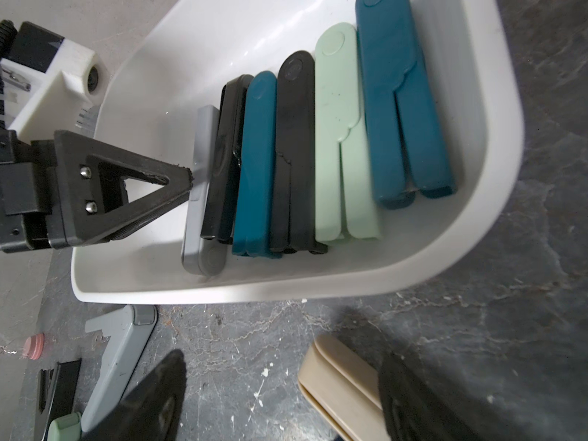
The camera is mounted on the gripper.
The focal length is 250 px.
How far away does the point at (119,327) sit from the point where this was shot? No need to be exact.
~10in.
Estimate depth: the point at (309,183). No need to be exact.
~6in.
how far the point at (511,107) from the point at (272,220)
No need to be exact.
~5in.
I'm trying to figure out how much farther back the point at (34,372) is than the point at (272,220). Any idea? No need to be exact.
~11in.
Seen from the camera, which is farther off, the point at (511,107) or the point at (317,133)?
The point at (317,133).
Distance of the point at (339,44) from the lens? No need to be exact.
~7in.
